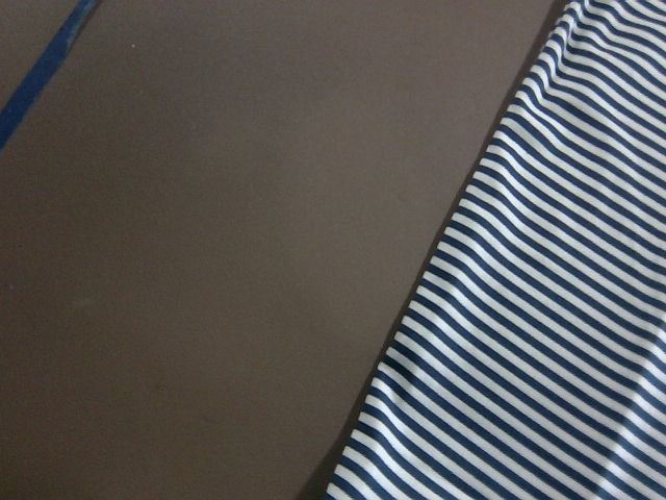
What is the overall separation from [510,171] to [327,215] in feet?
0.240

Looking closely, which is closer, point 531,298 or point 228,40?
point 531,298

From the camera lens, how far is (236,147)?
19.1 centimetres

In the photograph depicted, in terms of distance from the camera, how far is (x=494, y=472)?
0.545 feet

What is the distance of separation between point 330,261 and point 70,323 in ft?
0.323

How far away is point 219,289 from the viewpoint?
7.10 inches

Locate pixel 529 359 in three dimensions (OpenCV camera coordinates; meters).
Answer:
(0.070, 0.038, 0.174)

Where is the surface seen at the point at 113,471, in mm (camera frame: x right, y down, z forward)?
(-76, 76, 168)

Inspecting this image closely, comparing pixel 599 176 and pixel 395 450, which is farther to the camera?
pixel 599 176

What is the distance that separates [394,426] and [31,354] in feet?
0.439

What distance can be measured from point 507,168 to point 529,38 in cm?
5.9

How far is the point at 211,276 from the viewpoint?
0.181 meters

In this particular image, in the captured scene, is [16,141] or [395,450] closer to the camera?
[395,450]

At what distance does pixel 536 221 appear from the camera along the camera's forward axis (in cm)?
18.6

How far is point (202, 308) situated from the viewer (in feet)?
0.587

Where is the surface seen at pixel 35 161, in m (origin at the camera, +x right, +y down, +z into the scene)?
(-0.117, -0.036, 0.191)

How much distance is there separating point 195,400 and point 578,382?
0.449 feet

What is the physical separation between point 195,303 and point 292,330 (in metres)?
0.038

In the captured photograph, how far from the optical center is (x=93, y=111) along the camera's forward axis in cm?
19.5

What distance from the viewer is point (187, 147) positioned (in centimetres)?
19.1

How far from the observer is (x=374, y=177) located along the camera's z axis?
188 mm
